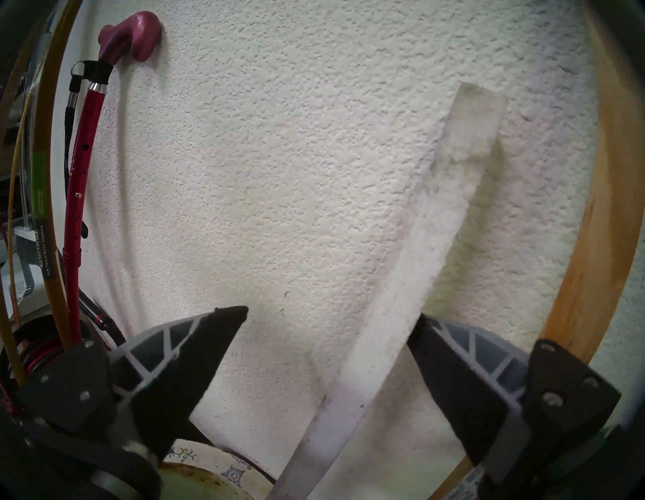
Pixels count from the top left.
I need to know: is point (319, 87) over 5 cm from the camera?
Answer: yes
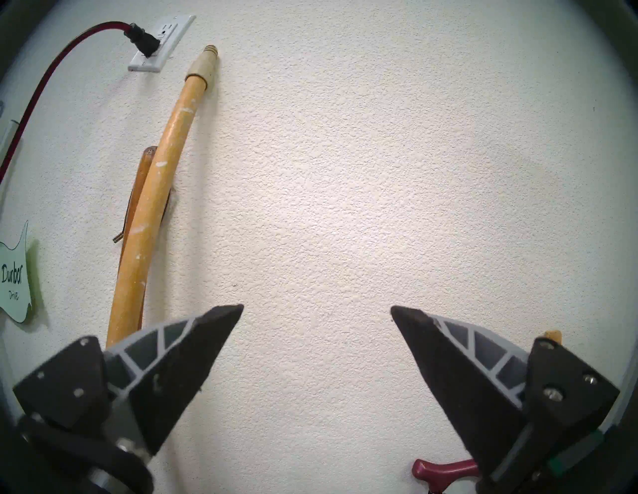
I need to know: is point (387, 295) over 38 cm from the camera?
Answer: no
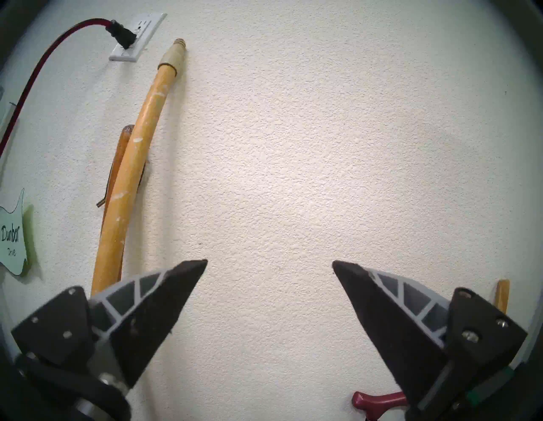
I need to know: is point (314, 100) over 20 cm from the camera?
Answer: yes
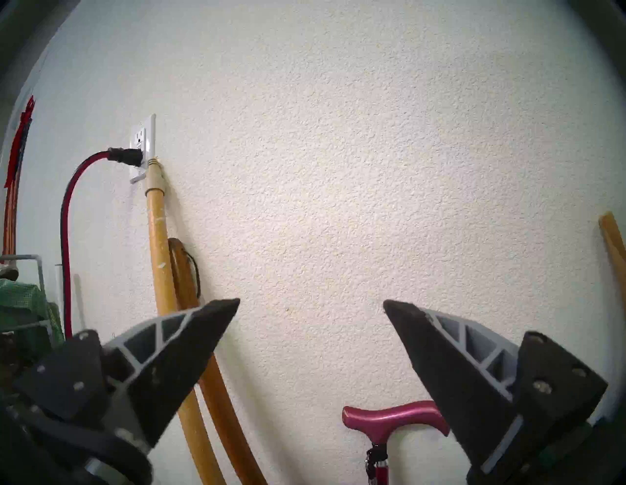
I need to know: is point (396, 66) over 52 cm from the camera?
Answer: no
